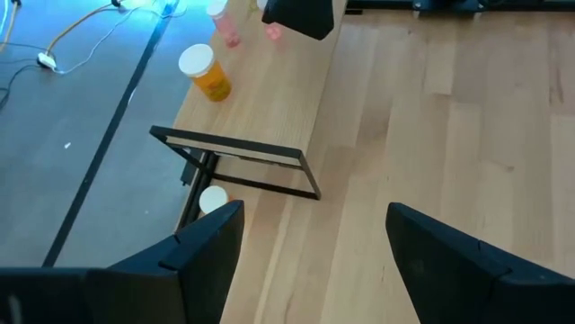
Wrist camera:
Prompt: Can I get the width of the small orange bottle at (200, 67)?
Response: 40 mm

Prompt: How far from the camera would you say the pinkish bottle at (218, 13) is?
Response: 388 mm

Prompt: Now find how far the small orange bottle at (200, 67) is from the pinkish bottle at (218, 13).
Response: 90 mm

